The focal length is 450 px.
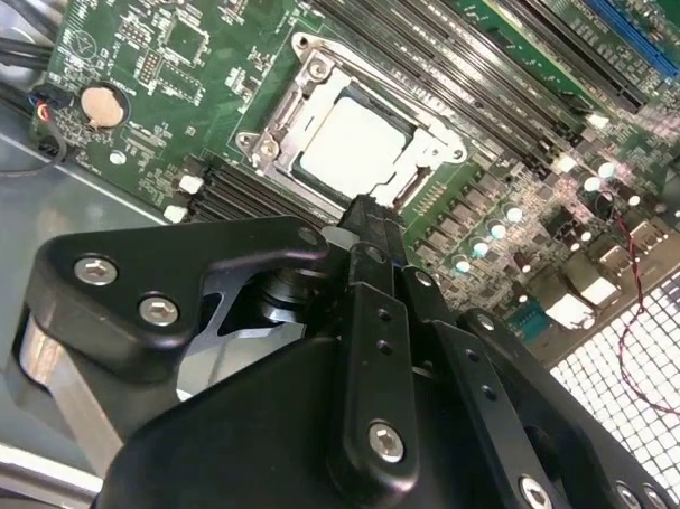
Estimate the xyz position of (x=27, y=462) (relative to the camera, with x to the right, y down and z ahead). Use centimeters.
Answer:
(-9.0, 6.0, 12.8)

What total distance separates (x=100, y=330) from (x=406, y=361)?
0.050 metres

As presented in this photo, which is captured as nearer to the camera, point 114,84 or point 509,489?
point 509,489

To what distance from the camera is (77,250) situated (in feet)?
0.235

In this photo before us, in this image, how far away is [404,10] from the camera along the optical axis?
190mm

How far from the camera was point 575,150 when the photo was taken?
20.6 centimetres

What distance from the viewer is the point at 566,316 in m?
0.245

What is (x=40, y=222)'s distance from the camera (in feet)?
0.650

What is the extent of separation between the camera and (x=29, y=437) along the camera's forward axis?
13.1cm

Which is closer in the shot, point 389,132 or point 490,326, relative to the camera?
point 490,326

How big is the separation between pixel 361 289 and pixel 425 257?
0.164 meters

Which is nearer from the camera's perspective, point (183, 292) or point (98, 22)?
point (183, 292)

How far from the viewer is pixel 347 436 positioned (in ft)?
0.199

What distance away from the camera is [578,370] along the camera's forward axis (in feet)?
0.789

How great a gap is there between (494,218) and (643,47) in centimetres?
10.2

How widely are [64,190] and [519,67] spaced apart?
0.747 feet

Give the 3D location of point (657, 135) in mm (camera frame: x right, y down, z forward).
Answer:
(159, -60, 220)

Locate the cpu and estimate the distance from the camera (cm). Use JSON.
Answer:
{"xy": [350, 147], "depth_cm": 21.8}
